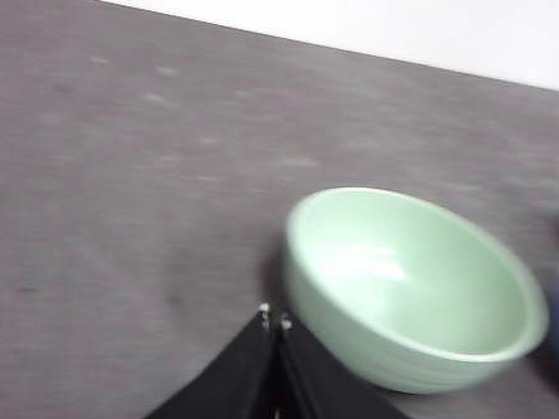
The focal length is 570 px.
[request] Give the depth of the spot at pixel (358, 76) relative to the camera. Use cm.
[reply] I'd say 75.4 cm.
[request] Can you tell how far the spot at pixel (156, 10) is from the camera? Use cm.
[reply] Its depth is about 73.8 cm.
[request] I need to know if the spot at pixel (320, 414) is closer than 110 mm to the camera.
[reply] Yep
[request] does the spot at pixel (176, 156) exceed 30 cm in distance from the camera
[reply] Yep
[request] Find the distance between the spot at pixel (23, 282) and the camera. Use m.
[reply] Approximately 0.292 m.
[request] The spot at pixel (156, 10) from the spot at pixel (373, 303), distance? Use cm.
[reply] I'd say 54.4 cm.
